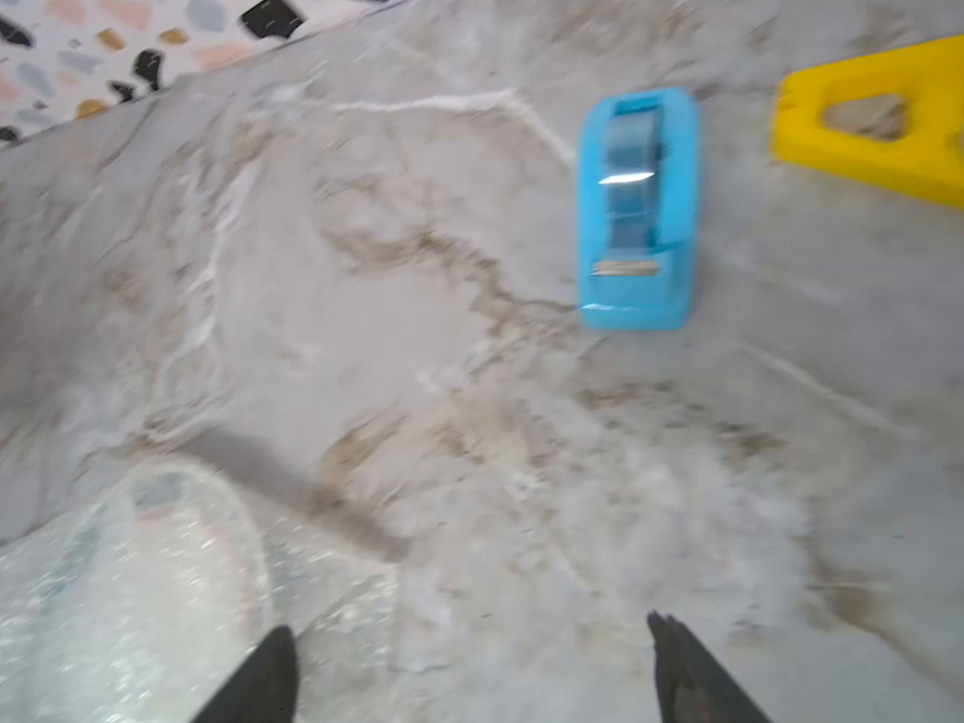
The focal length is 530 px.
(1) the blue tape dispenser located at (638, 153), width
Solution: About 5 centimetres
